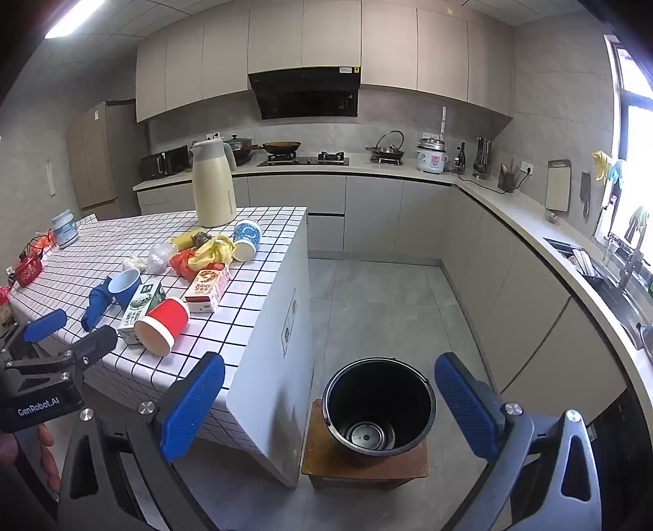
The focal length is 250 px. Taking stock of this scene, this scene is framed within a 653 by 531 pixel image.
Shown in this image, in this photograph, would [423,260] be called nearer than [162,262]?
No

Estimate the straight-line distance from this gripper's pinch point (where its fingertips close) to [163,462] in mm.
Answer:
98

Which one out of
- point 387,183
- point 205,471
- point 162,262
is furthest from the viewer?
point 387,183

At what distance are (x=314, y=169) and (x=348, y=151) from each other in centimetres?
60.5

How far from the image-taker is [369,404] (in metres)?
0.635

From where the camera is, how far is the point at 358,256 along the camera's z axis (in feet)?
6.941

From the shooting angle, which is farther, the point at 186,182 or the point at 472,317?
the point at 186,182

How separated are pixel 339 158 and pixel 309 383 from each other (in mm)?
1667

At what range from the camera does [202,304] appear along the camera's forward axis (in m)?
0.378

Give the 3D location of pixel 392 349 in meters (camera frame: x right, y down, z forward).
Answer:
(0.366, 0.391, 1.389)

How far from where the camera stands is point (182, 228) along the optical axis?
2.271 ft

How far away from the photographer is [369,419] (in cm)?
64.4

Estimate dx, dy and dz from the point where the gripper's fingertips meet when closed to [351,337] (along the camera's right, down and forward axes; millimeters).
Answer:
(132, 295, 1341)

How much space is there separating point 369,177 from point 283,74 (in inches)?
43.32

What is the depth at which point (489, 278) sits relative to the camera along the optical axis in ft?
4.044

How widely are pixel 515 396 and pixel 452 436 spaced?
36.0 cm

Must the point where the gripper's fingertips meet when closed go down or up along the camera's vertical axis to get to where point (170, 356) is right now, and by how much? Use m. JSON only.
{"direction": "down", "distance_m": 0.075}

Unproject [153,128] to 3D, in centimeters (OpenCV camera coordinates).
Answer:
(-195.7, -171.4, 188.1)

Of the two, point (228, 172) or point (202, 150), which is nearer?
point (202, 150)

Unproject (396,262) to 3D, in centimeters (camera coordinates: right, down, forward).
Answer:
(58.2, -17.1, 211.7)

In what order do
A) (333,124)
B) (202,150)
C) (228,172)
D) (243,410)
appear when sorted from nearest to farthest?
(243,410)
(202,150)
(228,172)
(333,124)

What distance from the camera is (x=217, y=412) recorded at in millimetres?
278

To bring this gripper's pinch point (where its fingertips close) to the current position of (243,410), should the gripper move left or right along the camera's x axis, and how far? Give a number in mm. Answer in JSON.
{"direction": "left", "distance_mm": 126}

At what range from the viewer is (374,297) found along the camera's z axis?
5.769 ft

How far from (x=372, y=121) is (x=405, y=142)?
35.1cm

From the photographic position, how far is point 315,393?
3.791 feet

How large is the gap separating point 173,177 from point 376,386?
2.383 metres
